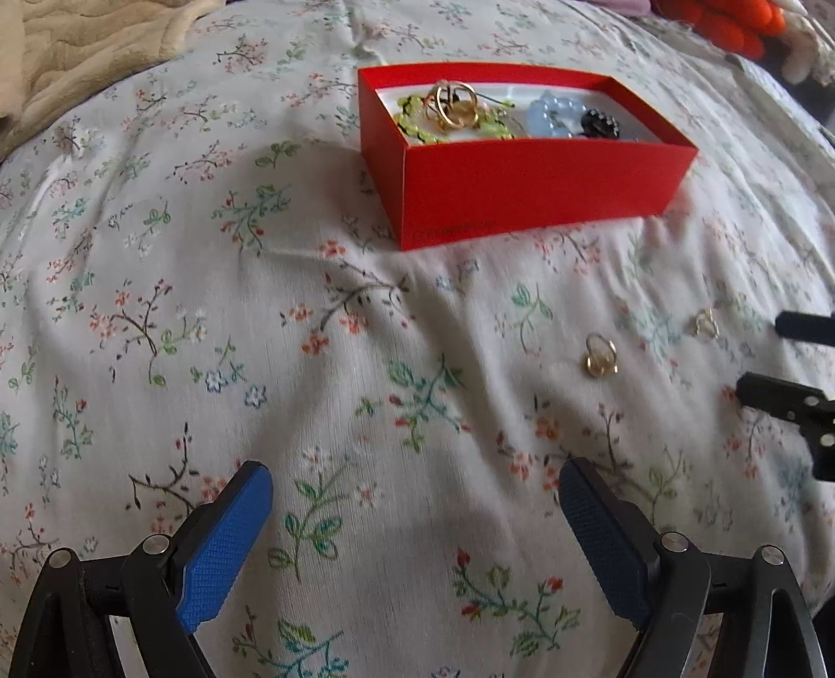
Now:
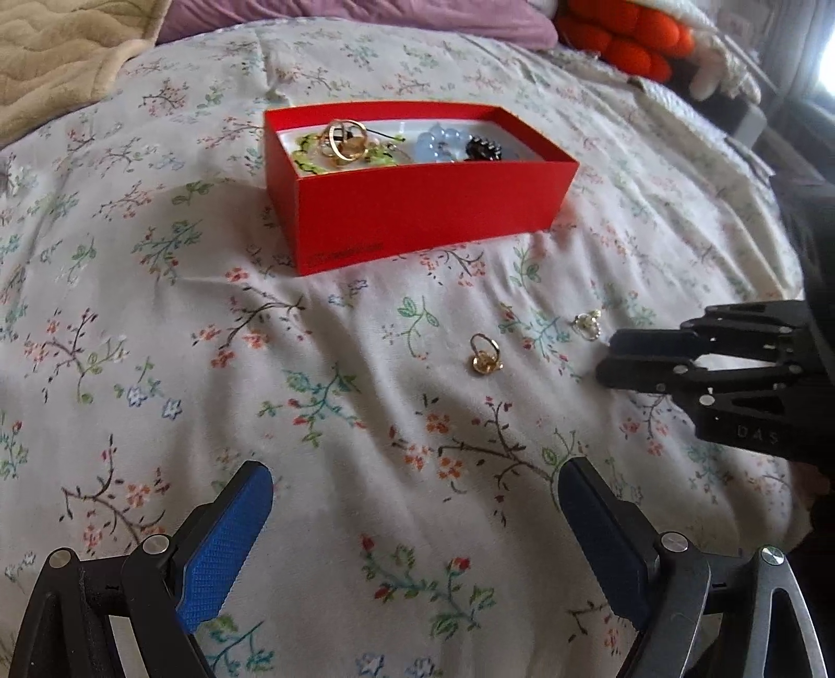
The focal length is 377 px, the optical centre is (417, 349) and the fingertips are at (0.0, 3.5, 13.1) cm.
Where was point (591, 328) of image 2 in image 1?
[708, 330]
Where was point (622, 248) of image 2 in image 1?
[732, 243]
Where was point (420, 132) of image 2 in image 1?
[532, 99]
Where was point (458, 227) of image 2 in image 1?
[573, 207]
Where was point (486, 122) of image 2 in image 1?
[597, 93]
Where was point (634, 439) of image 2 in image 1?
[734, 459]
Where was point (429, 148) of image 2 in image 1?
[544, 118]
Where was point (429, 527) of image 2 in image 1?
[527, 543]
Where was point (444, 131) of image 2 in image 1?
[557, 100]
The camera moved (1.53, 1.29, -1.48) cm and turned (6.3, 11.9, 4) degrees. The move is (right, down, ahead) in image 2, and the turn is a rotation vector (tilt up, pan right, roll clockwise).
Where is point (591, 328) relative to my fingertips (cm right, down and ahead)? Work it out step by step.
Match in image 1: (708, 330)
Lens distortion: too large to triangulate
Depth by eye ≈ 20.7 cm
Right of the camera ≈ 10.3 cm
Down from the camera ≈ -1.2 cm
From the fingertips = (right, down, depth) − fingertips = (10.3, -1.2, 20.7) − (0.0, 3.5, 13.1) = (10.3, -4.7, 7.6) cm
Between the fingers? no
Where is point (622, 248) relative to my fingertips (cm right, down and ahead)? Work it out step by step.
Match in image 1: (732, 243)
Lens distortion: too large to triangulate
Depth by eye ≈ 25.5 cm
Right of the camera ≈ 15.9 cm
Down from the camera ≈ -7.8 cm
From the fingertips = (right, down, depth) − fingertips = (15.9, -7.8, 25.5) − (0.0, 3.5, 13.1) = (15.9, -11.3, 12.4) cm
Between the fingers? no
